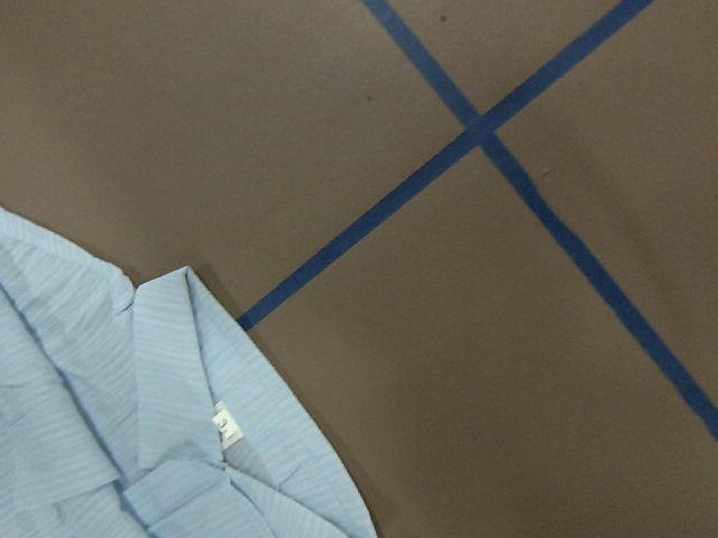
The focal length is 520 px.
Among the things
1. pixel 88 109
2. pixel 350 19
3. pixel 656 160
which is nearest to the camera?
pixel 656 160

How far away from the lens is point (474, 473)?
11.19 inches

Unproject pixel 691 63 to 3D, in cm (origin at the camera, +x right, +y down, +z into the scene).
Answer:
(15.5, -9.6, 24.2)

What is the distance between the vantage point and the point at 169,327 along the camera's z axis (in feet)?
1.045

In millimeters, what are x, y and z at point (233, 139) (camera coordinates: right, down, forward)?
(-73, -75, 301)

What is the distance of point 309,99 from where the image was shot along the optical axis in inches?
11.39

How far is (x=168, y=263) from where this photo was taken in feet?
1.047

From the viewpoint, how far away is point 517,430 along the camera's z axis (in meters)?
0.277

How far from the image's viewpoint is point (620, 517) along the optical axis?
26.8 cm

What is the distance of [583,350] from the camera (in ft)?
0.870

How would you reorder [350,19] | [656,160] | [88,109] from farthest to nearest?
1. [88,109]
2. [350,19]
3. [656,160]

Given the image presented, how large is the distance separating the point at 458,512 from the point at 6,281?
0.327 metres

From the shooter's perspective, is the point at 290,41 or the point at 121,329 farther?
the point at 121,329

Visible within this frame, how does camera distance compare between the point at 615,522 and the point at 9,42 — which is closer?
the point at 615,522

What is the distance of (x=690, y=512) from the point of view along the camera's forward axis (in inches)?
10.20

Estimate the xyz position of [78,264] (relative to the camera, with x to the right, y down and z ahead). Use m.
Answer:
(-0.181, -0.003, 0.337)

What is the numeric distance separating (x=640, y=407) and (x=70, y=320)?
1.121 ft

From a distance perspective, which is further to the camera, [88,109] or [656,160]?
[88,109]

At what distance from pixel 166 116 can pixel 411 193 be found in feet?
0.507

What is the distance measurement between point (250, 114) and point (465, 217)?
0.443 feet

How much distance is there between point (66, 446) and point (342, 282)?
0.225m

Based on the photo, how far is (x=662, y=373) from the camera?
0.257 metres

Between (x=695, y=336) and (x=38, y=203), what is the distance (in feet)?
1.281
